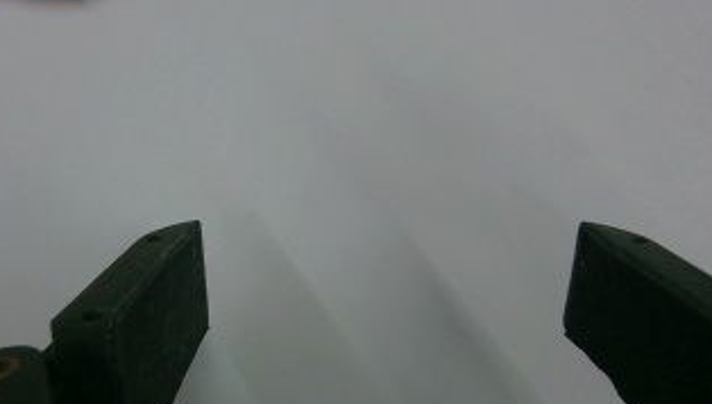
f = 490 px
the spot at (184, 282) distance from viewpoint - 8.3 centimetres.
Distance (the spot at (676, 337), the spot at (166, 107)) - 12.4 centimetres.
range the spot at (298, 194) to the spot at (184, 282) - 5.3 centimetres.
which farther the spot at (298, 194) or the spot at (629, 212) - The spot at (629, 212).
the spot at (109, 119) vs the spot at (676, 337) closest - The spot at (676, 337).
